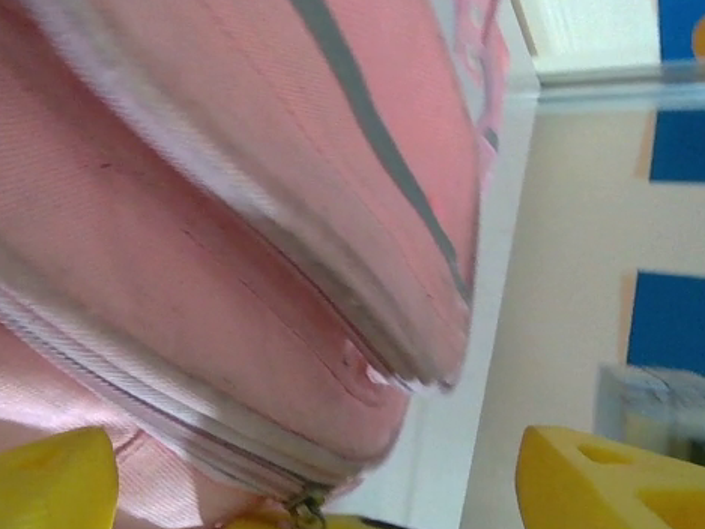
What's the depth to the pale pink fabric backpack near column 125, row 211? A rough figure will do. 114 mm
Please estimate how far the pale pink fabric backpack near column 125, row 211 lies from the spot at column 80, row 448. A rough figure will do. 49 mm
So is the spot at column 80, row 448 further from the camera than 130 mm, would you say? (yes/no) No
Is the spot at column 693, row 123 or is the spot at column 203, row 244 the farther one from the camera? The spot at column 693, row 123
Tell me the distance from the viewpoint to the spot at column 654, row 507. A rough figure will do. 74 mm
